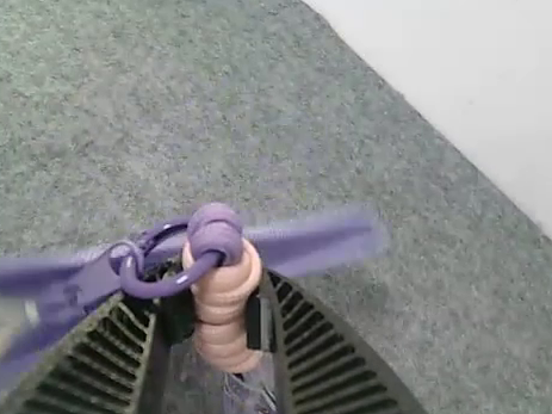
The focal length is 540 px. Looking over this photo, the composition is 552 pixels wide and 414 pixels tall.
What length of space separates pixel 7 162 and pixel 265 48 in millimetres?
238

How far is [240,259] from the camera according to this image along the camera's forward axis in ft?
0.376

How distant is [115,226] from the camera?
1.119ft

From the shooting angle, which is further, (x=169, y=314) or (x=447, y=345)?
(x=447, y=345)

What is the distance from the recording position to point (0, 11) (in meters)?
0.403

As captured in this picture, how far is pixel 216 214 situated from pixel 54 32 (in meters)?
0.359

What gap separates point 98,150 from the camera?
1.201 ft

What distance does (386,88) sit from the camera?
49.2cm

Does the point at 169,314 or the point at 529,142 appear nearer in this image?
the point at 169,314

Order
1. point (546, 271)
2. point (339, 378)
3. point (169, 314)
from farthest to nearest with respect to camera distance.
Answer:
point (546, 271)
point (169, 314)
point (339, 378)

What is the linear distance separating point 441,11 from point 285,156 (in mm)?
168

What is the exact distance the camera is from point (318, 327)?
0.342 feet

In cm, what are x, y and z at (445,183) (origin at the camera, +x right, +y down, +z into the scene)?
(14.0, -2.0, 45.1)

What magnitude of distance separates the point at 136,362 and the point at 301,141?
1.123 feet

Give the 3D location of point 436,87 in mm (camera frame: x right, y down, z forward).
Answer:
(136, -101, 455)

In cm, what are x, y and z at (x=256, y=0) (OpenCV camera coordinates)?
(-1.8, -19.7, 50.4)

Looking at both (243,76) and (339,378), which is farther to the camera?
(243,76)

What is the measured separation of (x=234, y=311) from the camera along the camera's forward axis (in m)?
0.118

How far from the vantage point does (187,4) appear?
473 millimetres

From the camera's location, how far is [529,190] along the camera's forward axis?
17.49 inches

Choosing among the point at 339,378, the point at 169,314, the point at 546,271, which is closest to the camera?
the point at 339,378

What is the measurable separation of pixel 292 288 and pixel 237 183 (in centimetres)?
27.3

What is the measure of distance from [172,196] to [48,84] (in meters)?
0.126
